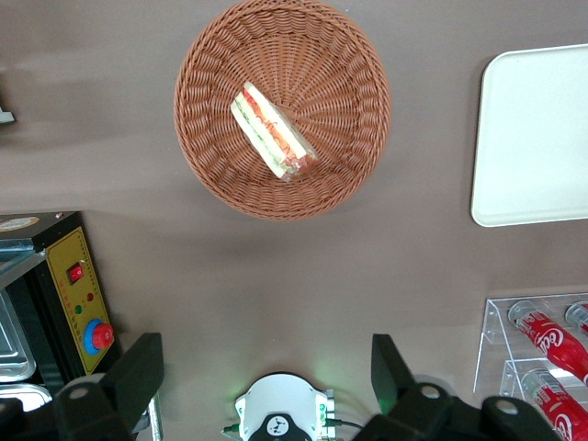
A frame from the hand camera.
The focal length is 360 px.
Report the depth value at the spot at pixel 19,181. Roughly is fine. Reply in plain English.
0.56 meters.
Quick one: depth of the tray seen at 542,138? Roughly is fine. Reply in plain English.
0.54 meters.
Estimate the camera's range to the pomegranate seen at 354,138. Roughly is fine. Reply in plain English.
There isn't a pomegranate in this view.
